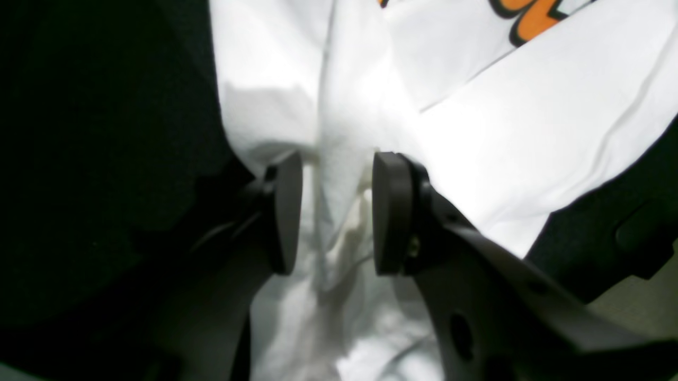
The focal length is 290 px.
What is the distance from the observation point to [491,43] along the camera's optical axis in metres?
0.135

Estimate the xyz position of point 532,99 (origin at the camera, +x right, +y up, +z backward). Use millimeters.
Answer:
(91, 45, -138)

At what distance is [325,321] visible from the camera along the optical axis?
149 millimetres

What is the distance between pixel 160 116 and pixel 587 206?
239mm

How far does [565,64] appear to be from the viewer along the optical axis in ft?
0.442

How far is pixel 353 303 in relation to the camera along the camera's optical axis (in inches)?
5.79

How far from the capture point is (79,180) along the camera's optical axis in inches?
5.93

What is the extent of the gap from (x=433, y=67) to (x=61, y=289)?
0.774 feet

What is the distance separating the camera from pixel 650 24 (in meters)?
0.128

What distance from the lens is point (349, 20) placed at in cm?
12.5

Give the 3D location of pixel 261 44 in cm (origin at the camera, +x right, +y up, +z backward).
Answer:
(-3.7, 6.7, -12.9)

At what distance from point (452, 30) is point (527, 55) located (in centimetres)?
3.8

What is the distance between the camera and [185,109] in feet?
0.472

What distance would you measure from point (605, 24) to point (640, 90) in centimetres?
3.4

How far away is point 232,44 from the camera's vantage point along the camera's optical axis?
12.8 cm

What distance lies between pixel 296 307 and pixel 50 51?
0.175m

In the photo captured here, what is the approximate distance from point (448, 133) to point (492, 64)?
1.50 inches

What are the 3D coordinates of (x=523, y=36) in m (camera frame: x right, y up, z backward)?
(0.084, 0.074, -0.134)
